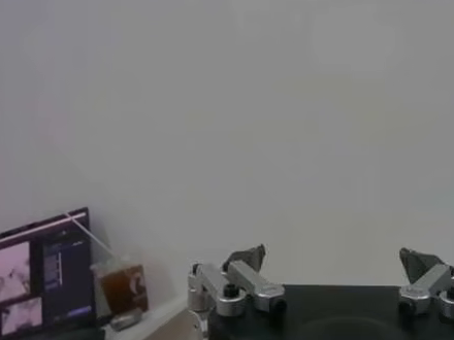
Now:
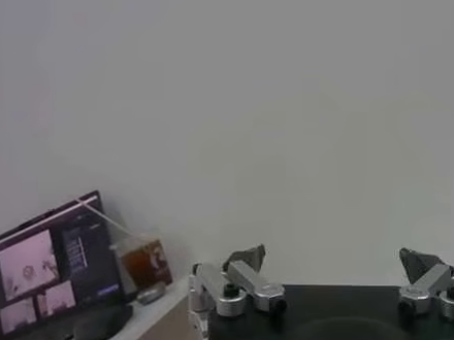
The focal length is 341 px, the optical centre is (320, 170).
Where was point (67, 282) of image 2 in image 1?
[37, 299]
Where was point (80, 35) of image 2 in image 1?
[101, 59]
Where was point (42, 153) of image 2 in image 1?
[39, 164]
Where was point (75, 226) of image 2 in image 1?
[58, 241]
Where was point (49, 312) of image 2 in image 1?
[11, 329]
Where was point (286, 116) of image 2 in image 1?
[284, 159]
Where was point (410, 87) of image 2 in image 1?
[403, 146]
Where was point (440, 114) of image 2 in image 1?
[428, 175]
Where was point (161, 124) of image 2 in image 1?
[163, 151]
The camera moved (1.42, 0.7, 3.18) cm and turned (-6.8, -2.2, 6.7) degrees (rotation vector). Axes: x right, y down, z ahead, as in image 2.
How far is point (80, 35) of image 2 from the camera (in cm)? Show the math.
Match in image 1: (101, 59)
Lens distortion: small
Without the rotation = (101, 59) rotated by (6.8, 2.2, -6.7) degrees = (96, 42)
Shift in x = 96 − 80 = 16 px
Pixels from centre = 96 − 320 = -224 px
Depth = (focal length × move right − pixels from centre × move ahead) ÷ shift = (341 × 1.42 − (-224) × 3.18) ÷ 16 = (484.22 − (-712.32)) ÷ 16 = 1196.54 ÷ 16 = 74.8 cm
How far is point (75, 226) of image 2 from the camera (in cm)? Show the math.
Match in image 1: (58, 241)
Lens distortion: small
Without the rotation = (58, 241) rotated by (6.8, 2.2, -6.7) degrees = (91, 226)
Shift in x = 91 − 75 = 16 px
Pixels from centre = 91 − 320 = -229 px
Depth = (focal length × move right − pixels from centre × move ahead) ÷ shift = (341 × 1.42 − (-229) × 3.18) ÷ 16 = (484.22 − (-728.22)) ÷ 16 = 1212.44 ÷ 16 = 75.8 cm
